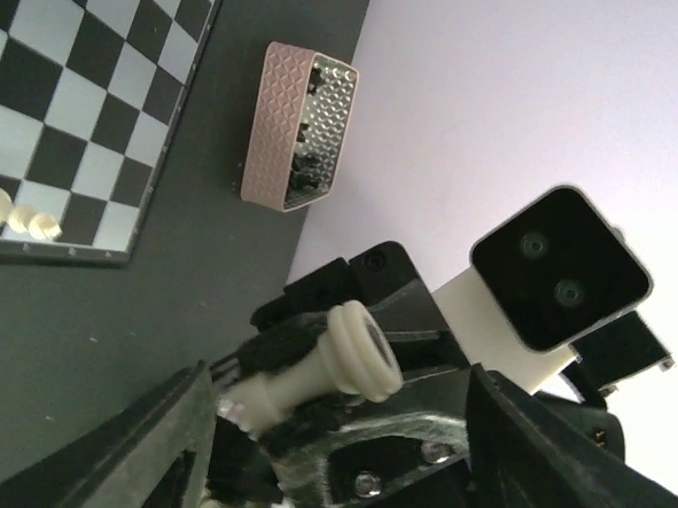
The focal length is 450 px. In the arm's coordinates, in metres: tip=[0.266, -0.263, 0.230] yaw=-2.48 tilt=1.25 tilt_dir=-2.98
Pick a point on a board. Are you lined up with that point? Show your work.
Board: pixel (87, 44)
Spot straight below the gripper: (341, 391)
Offset right in the image: about 0.134 m (measured parallel to the ground, though from here the point appears left of the landing spot)
Offset up in the image: about -0.032 m (measured parallel to the ground, though from here the point appears above the landing spot)
Image right, in the arm's axes = (cos(yaw), sin(yaw)) = (cos(-2.48), sin(-2.48)) = (-0.789, -0.614)
Image up, in the arm's axes = (-sin(yaw), cos(yaw)) = (0.614, -0.789)
Move = offset right * image right + offset up * image up = 0.134 * (-0.789, -0.614) + (-0.032) * (0.614, -0.789) = (-0.125, -0.057) m
Goal = tip + move = (0.266, -0.263) + (-0.125, -0.057) = (0.141, -0.320) m
Length of the move = sqrt((-0.125)^2 + (-0.057)^2) = 0.137 m
Lined up (within 0.02 m)? 0.137 >= 0.02, so no
